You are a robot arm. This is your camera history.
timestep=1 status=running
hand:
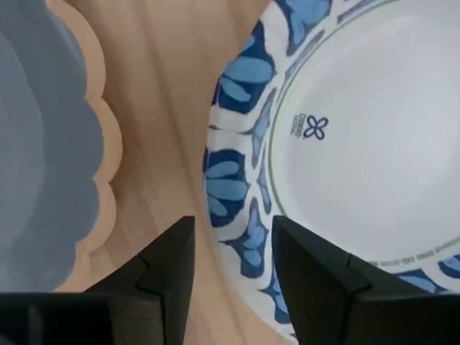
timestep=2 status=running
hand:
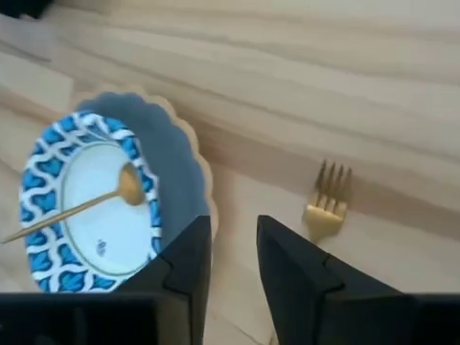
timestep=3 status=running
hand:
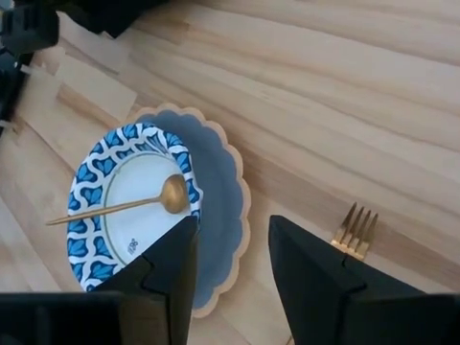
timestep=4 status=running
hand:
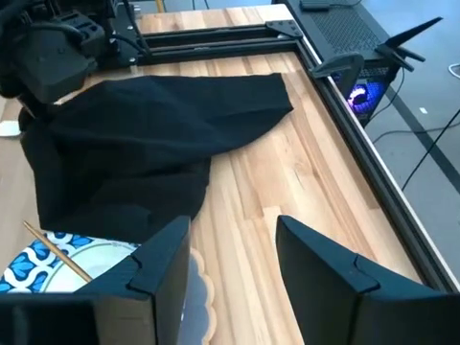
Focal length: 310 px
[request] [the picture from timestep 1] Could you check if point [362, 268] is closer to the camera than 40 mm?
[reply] No
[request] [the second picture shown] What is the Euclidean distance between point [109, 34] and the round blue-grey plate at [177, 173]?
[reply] 166 mm
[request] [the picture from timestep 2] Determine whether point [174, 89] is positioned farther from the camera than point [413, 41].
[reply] Yes
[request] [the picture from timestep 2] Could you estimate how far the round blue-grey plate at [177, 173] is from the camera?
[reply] 251 mm
